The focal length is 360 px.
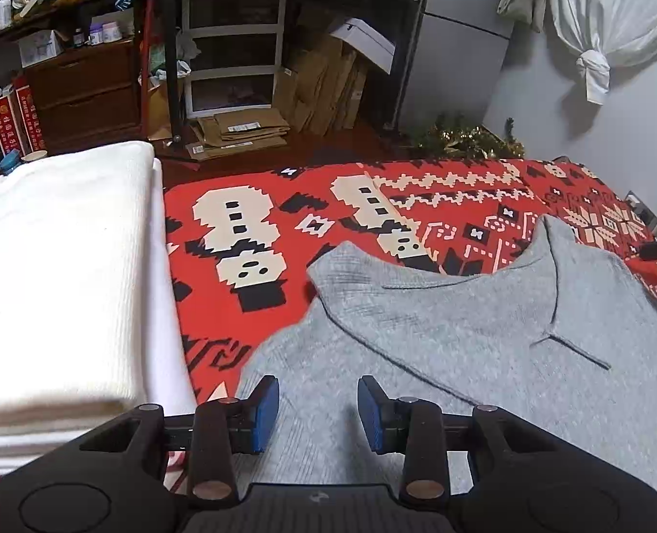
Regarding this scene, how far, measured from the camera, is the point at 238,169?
1279mm

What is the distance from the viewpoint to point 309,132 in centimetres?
154.6

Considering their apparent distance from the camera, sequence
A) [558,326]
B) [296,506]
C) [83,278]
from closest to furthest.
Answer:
1. [296,506]
2. [83,278]
3. [558,326]

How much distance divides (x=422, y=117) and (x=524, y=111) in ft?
1.76

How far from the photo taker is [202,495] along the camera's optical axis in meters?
0.05

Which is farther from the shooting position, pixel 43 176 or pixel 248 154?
pixel 248 154

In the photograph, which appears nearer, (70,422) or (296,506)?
(296,506)

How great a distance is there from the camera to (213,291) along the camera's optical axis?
23.8cm

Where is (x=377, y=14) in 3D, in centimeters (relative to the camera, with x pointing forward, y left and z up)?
(128.4, -21.5, 110.3)

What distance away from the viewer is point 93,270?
14.8 centimetres

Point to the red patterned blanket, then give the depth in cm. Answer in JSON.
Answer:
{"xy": [242, 331], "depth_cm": 22.0}

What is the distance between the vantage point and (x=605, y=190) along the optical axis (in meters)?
0.49

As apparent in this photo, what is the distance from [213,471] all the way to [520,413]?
0.20 metres

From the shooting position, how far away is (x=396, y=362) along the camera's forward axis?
0.21m

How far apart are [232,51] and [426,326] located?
1.66 meters

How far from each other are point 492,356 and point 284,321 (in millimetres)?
141

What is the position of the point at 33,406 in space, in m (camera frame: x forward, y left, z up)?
(0.101, 0.120, -0.053)

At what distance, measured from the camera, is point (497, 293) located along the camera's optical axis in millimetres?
261
